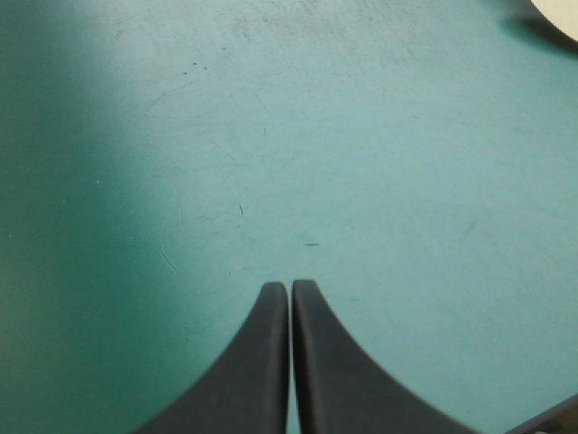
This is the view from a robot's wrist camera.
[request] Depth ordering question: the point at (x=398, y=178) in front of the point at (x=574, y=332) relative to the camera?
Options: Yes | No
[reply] No
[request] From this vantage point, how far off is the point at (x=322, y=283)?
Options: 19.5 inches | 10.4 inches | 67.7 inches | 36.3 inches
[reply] 10.4 inches
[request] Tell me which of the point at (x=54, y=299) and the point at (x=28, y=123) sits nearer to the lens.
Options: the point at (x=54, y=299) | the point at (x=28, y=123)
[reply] the point at (x=54, y=299)
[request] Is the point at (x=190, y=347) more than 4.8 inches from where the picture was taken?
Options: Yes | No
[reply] Yes
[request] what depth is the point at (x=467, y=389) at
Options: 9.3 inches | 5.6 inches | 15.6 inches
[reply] 9.3 inches
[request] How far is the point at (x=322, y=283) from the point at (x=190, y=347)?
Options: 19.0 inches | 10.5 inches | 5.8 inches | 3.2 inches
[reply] 3.2 inches
